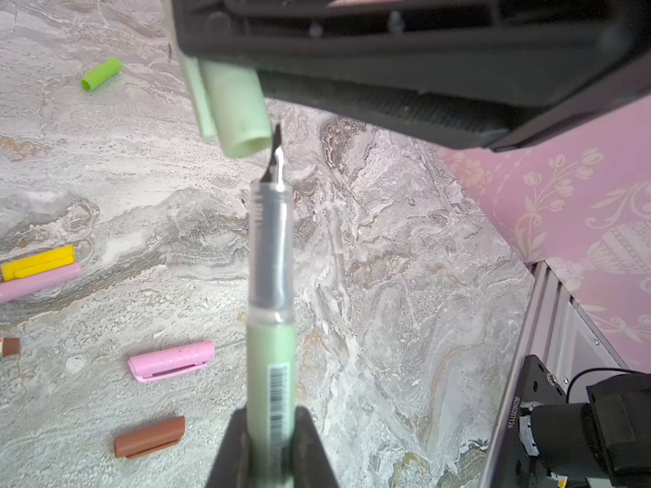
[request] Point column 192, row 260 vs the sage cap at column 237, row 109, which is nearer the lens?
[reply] the sage cap at column 237, row 109
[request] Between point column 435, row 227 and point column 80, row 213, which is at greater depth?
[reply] point column 435, row 227
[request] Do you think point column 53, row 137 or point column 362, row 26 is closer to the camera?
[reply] point column 362, row 26
